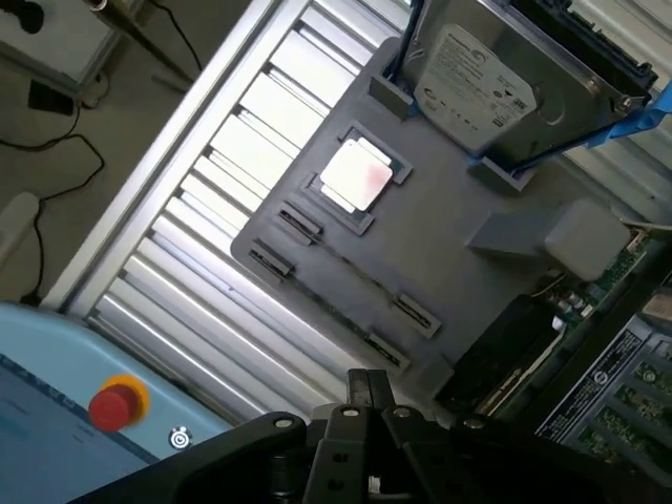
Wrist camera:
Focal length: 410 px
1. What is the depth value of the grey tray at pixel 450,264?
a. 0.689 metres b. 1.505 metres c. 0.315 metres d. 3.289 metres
c
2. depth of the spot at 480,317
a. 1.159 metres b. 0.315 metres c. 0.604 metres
b
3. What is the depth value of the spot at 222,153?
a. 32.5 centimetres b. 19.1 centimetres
a
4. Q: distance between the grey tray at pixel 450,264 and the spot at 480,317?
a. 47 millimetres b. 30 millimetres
a
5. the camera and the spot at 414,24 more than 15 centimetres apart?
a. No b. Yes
b
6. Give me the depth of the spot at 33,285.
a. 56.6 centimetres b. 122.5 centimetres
b
